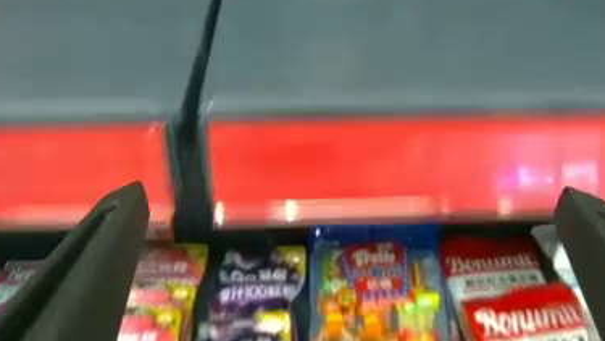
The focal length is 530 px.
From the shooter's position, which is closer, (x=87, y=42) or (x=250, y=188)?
(x=250, y=188)

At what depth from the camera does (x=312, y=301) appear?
57.5 cm

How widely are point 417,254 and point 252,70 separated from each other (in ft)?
1.45

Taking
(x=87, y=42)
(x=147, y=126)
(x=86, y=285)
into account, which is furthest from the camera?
(x=87, y=42)

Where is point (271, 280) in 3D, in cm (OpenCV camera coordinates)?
(-3.6, 13.2, 62.0)

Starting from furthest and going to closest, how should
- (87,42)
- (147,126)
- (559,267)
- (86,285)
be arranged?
(559,267), (87,42), (147,126), (86,285)

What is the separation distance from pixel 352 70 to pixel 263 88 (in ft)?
0.13

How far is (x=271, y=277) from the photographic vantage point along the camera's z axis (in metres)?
0.62

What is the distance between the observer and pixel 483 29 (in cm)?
25.2

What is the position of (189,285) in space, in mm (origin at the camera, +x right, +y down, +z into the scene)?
(-132, 136, 613)

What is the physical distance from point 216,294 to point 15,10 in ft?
1.31

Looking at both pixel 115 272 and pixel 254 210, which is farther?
pixel 254 210

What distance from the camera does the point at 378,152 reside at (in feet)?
0.70

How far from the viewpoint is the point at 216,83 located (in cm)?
22.6

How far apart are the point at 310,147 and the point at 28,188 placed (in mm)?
119

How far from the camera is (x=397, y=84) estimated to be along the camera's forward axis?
0.22m

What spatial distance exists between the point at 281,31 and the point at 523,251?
1.646 ft

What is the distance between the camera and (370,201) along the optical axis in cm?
21.7

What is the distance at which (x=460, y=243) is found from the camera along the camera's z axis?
0.66 meters

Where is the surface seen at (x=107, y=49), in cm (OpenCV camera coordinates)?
(-9.0, -5.5, 25.4)

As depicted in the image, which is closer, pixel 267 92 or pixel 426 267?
pixel 267 92

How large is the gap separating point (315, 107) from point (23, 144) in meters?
0.12

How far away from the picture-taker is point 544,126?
8.28 inches
